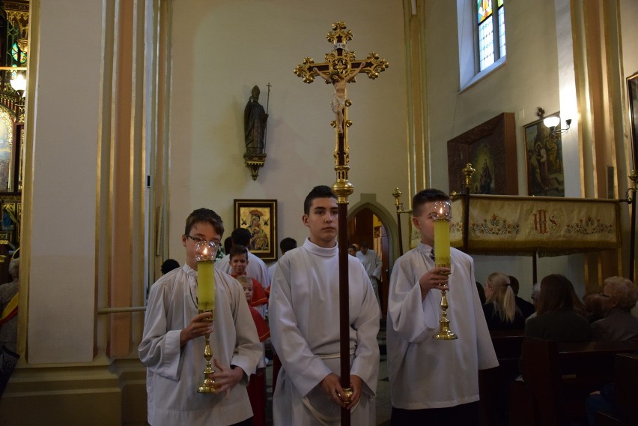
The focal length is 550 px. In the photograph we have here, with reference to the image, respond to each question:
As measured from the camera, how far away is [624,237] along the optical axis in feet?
20.5

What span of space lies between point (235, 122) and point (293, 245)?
458 cm

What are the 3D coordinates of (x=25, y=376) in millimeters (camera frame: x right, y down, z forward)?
(-2154, 1197, 4008)

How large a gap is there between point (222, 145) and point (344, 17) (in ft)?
12.2

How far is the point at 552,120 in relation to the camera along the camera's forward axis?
7191 millimetres

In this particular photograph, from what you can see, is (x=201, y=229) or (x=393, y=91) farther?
(x=393, y=91)

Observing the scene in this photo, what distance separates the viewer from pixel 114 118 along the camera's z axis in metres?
4.77

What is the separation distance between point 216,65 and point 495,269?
6.36m

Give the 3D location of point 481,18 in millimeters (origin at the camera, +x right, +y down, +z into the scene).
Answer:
(3003, -3599, 10102)

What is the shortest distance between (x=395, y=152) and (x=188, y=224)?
9021 millimetres

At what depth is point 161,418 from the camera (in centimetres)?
227

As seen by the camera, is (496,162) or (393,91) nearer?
(496,162)

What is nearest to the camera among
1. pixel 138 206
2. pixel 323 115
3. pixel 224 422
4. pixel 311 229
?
pixel 224 422

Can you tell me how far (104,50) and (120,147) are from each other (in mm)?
902

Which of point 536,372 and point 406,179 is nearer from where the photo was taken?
point 536,372

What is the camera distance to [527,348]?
3613 millimetres

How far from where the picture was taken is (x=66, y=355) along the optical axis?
13.5 ft

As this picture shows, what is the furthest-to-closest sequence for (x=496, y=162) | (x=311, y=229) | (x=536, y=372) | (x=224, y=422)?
(x=496, y=162)
(x=536, y=372)
(x=311, y=229)
(x=224, y=422)

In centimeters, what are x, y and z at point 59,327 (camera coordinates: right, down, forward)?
(-195, 86, 409)

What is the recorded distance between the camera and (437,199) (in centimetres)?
282

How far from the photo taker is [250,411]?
239 cm

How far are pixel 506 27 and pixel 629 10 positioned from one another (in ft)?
8.49

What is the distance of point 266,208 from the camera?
408 inches
